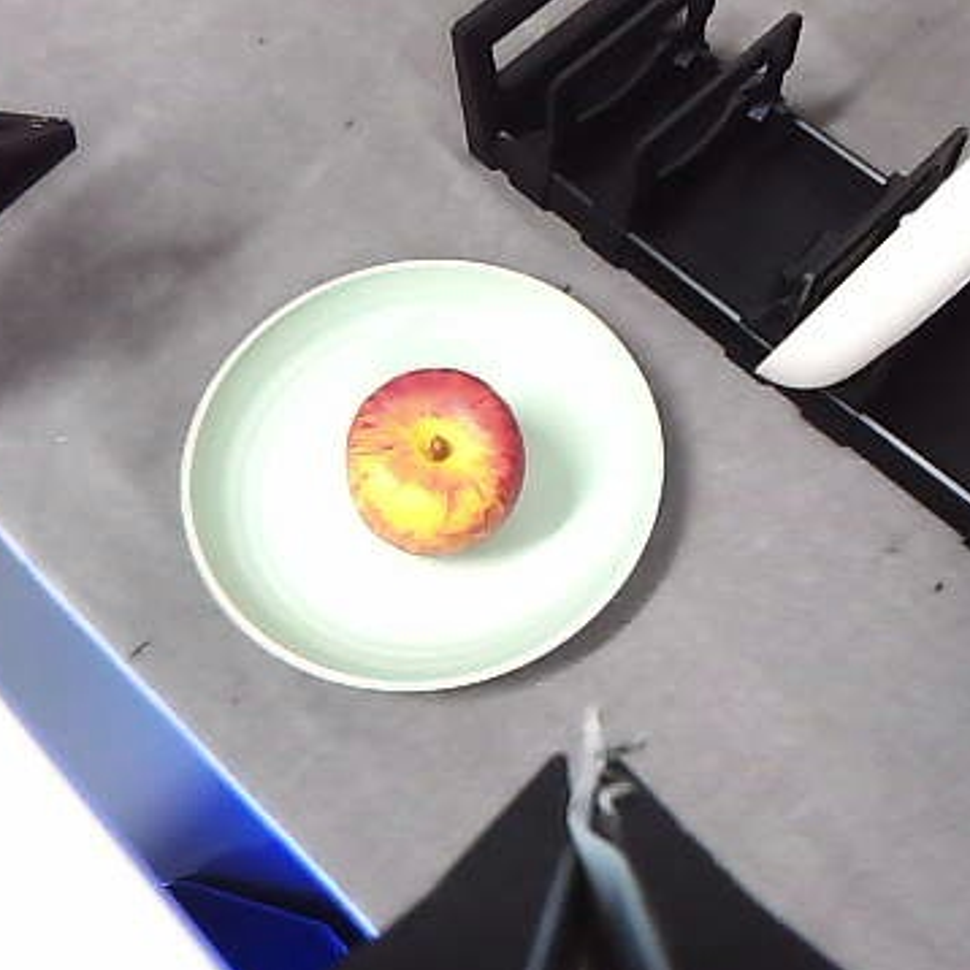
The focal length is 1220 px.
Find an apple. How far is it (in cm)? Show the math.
Position in the image: (437, 445)
Endpoints: (436, 369), (436, 554)
Size in the image = 554 - 369 = 185 px
Physical size ≈ 7.2 cm
Distance from the camera = focal length · physical size / size in the image = 1220 · 7.2 / 185 = 47.5 cm
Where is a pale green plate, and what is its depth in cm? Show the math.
Position in the image: (359, 610)
Endpoints: (182, 475), (662, 475)
Size in the image = 662 - 182 = 480 px
Physical size ≈ 19.8 cm
Distance from the camera = focal length · physical size / size in the image = 1220 · 19.8 / 480 = 50.3 cm
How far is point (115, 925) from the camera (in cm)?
45.9
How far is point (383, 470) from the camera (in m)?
0.458
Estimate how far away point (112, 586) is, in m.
0.510
